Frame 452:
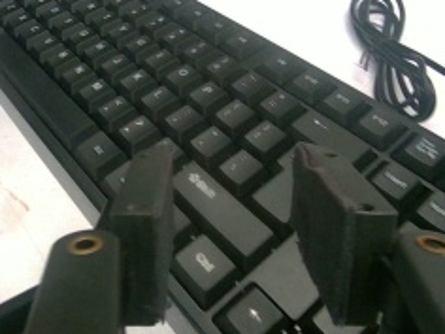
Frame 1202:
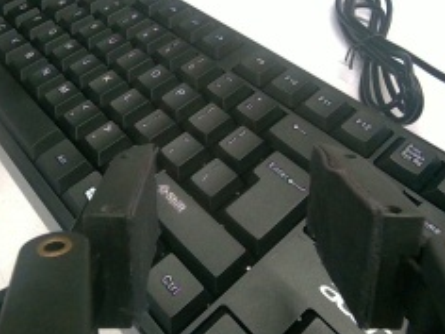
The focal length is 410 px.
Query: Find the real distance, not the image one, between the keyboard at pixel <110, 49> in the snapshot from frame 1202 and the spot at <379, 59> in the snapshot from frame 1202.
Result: 5.4 inches
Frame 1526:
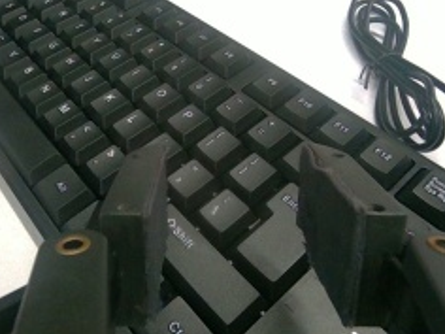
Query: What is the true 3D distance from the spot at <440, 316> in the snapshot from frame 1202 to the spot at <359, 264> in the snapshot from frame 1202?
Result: 0.7 inches
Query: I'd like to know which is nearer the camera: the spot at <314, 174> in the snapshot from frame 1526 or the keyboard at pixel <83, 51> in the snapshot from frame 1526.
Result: The spot at <314, 174> in the snapshot from frame 1526
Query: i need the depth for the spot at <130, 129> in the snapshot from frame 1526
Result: 6.7 inches
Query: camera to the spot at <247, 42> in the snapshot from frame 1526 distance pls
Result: 9.4 inches
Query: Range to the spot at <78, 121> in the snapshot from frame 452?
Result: 7.5 inches
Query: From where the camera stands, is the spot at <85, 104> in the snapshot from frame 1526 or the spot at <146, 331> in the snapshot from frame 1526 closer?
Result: The spot at <146, 331> in the snapshot from frame 1526
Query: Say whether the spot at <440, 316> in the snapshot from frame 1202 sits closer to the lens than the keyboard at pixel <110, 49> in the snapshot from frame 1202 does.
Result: Yes
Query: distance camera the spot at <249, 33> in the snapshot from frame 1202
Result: 9.7 inches
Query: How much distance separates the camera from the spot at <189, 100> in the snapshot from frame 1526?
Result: 7.3 inches
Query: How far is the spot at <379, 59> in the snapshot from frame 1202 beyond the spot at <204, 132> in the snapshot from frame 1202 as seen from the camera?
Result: 1.7 inches
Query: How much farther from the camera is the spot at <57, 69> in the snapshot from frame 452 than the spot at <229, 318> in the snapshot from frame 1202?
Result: 3.5 inches
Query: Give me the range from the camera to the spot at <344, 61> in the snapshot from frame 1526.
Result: 9.0 inches
